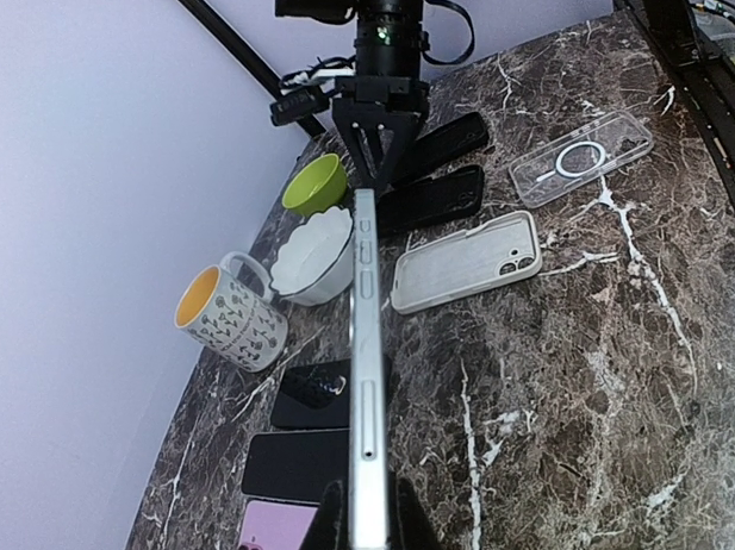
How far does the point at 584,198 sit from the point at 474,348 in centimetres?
17.4

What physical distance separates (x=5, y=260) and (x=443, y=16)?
0.836 meters

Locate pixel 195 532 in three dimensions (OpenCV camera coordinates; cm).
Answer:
(-19.9, 30.0, 38.1)

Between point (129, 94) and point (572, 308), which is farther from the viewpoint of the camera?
point (129, 94)

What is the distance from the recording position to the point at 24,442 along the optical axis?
397mm

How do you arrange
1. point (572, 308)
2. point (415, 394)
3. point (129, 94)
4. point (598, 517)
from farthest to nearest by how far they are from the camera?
point (129, 94) → point (415, 394) → point (572, 308) → point (598, 517)

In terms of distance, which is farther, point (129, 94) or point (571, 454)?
point (129, 94)

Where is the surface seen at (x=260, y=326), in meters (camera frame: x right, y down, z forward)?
(-0.123, 0.059, 0.455)

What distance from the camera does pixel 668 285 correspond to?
0.243 meters

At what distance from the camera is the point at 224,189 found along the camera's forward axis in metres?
0.753

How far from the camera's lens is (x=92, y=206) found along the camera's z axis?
543 mm

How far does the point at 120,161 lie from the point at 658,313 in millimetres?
748

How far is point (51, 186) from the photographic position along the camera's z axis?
0.490 m

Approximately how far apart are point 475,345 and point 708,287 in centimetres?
19.2

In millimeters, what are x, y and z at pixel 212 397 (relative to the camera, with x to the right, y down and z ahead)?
(-214, 169, 521)

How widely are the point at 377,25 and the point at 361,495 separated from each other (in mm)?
327

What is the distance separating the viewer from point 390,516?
73mm

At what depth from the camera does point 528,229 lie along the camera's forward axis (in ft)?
1.177

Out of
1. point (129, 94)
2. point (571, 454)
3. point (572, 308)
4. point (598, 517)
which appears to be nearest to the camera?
point (598, 517)

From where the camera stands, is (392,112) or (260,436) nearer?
(392,112)

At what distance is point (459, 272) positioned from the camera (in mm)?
380

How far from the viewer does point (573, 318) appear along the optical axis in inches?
11.12

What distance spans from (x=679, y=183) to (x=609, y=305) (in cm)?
13.5
